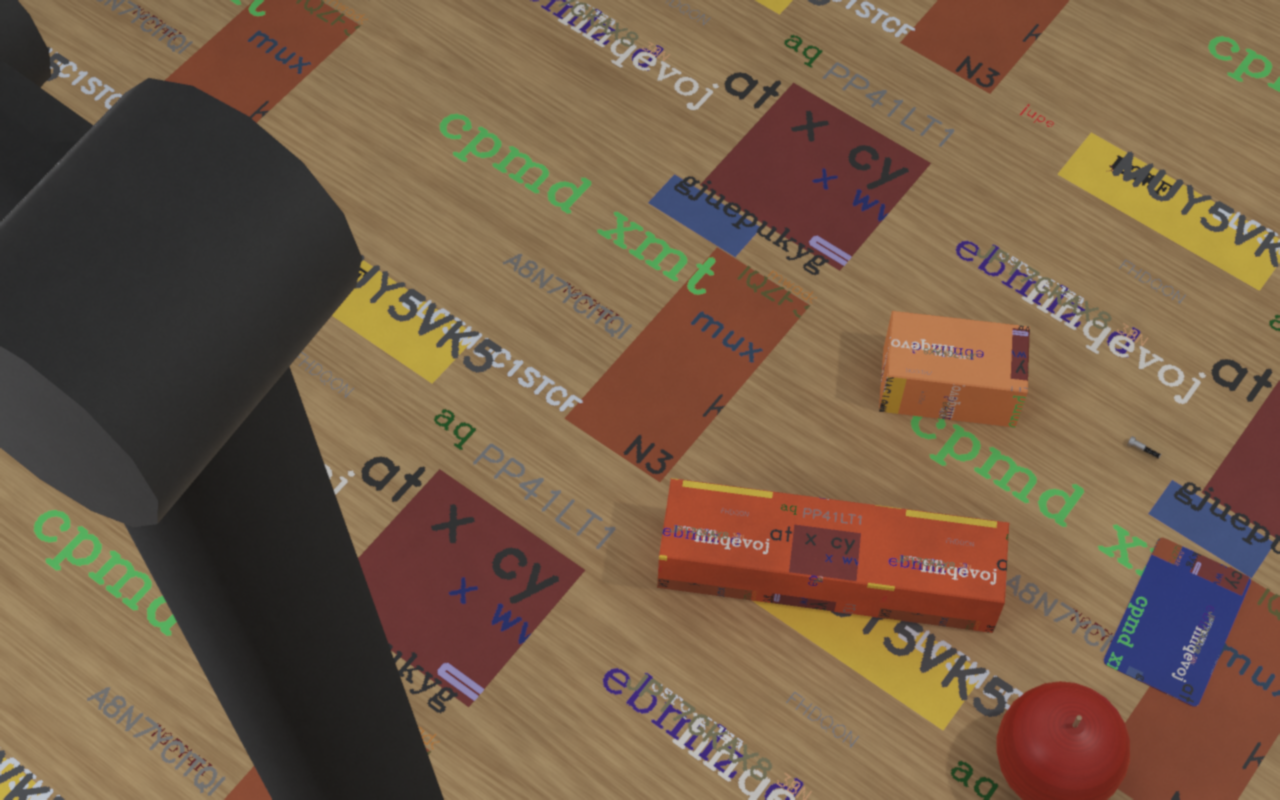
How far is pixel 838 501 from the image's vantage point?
1109mm

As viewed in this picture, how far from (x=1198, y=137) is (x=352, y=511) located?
1.867 ft

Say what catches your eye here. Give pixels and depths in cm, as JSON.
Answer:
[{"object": "box", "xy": [955, 369], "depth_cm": 115.1}]

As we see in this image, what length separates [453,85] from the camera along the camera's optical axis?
1.296 m

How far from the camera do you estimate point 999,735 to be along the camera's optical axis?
1.049m

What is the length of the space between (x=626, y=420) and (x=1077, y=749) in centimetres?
31.6

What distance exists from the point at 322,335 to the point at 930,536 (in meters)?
0.369

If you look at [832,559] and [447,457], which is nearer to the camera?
[832,559]

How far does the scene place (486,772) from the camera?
1.070 m

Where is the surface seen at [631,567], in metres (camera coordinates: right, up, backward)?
(-0.005, -0.091, -1.131)

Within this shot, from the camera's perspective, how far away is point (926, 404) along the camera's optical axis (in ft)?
3.835

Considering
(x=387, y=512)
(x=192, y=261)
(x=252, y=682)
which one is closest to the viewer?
(x=192, y=261)

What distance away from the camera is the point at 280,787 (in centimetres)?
59.8

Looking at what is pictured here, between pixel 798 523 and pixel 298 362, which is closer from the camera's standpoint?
pixel 798 523

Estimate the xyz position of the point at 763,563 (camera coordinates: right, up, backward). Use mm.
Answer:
(65, -86, -1090)

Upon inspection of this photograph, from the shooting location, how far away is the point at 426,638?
1108 mm

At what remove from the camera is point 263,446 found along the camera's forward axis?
45.6cm

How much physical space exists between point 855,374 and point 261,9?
452 millimetres
